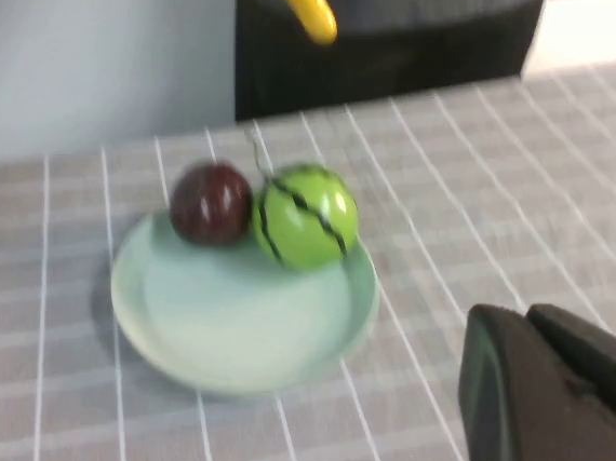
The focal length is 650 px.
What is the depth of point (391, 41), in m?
0.697
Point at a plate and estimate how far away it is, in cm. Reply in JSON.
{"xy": [230, 323], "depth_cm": 46.2}
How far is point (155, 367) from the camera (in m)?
0.433
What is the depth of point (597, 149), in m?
0.633
